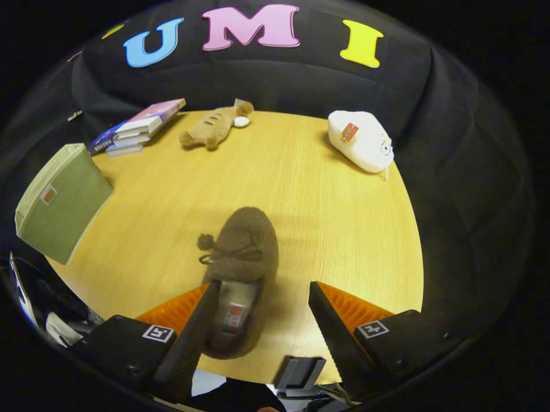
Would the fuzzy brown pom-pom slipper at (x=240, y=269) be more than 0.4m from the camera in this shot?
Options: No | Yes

No

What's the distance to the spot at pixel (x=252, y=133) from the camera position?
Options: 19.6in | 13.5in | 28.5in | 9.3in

19.6in

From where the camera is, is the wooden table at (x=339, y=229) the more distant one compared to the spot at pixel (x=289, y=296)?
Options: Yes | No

Yes

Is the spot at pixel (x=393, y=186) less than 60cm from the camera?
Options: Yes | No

Yes

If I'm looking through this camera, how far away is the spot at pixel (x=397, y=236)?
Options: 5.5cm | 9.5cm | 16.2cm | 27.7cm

27.7cm

